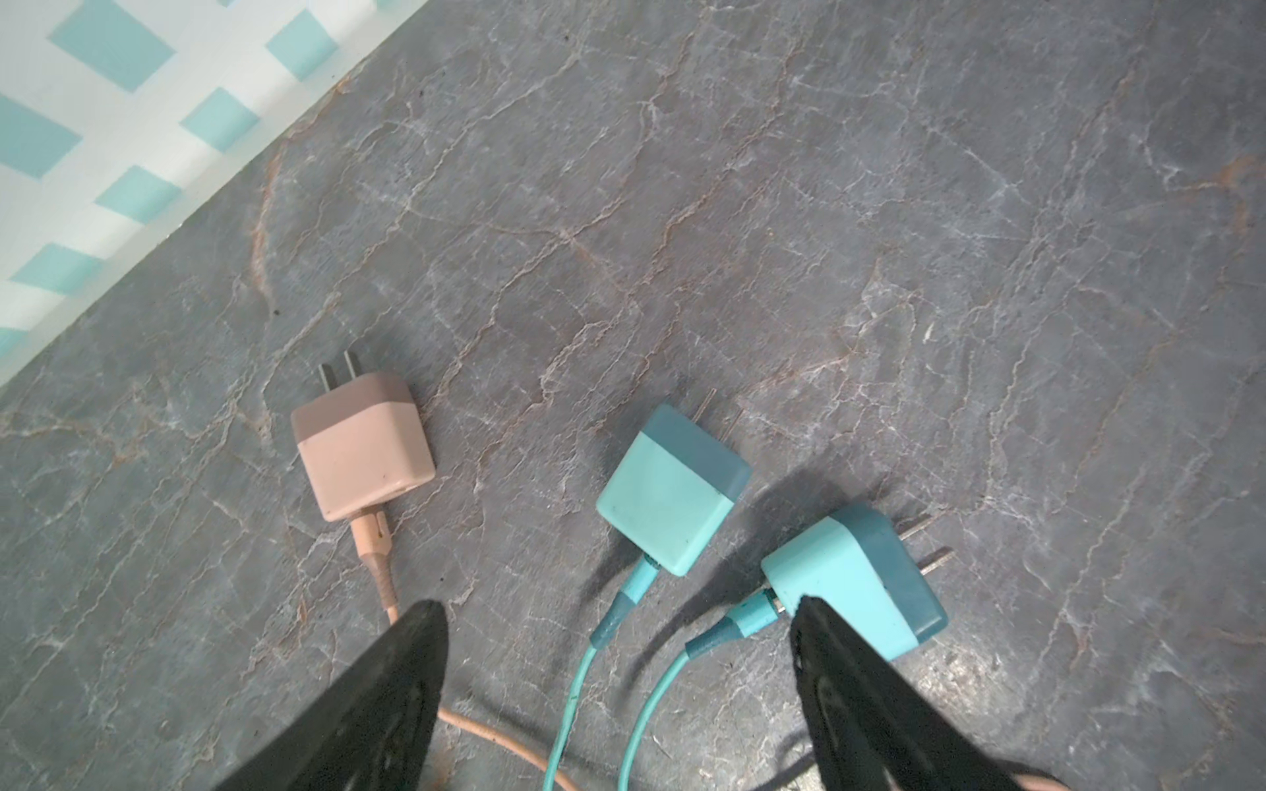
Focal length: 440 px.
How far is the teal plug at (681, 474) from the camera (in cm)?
15.1
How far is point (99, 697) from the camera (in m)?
0.20
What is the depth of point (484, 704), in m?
0.18
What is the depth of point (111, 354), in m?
0.22
